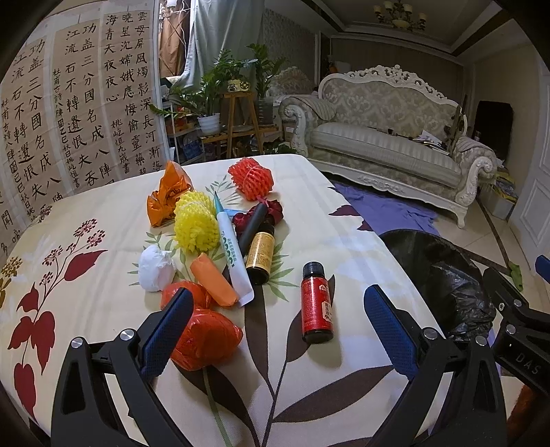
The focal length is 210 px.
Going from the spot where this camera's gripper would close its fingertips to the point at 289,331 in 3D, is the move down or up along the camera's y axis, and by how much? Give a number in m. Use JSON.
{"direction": "down", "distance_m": 0.044}

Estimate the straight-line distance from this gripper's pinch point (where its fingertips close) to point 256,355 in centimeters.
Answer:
6.0

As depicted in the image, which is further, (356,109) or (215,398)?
(356,109)

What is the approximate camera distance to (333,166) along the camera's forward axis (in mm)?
1629

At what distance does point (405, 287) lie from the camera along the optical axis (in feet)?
0.587

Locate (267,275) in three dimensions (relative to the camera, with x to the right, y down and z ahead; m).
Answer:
(-0.009, 0.039, 0.182)

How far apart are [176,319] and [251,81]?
1.538m

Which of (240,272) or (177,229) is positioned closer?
(240,272)

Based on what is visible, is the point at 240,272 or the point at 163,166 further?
the point at 163,166

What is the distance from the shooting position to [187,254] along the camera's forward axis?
21.8 cm

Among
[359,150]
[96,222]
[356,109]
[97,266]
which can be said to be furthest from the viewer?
[356,109]

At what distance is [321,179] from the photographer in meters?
0.360

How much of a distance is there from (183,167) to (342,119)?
1.968m

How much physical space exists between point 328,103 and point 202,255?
7.259 ft

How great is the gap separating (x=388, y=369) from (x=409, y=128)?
2167 mm

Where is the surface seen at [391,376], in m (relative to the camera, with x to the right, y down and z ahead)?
(0.086, 0.110, 0.115)

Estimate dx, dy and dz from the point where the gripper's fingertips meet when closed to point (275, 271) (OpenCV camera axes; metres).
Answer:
(-0.002, 0.005, 0.072)

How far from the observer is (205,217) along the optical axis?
8.00 inches

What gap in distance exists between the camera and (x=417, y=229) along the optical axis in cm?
122.0

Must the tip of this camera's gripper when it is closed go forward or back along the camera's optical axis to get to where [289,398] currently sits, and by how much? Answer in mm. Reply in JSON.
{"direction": "back", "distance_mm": 20}

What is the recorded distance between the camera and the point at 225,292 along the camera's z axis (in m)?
0.161

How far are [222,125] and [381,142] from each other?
1150mm

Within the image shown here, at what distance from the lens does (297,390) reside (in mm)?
115

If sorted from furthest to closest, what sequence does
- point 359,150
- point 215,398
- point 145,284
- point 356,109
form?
1. point 356,109
2. point 359,150
3. point 145,284
4. point 215,398

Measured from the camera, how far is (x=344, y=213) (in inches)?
10.92

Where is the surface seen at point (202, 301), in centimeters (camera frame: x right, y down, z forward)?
(-5.9, 5.5, 15.2)

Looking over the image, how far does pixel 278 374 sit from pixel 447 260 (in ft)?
1.319
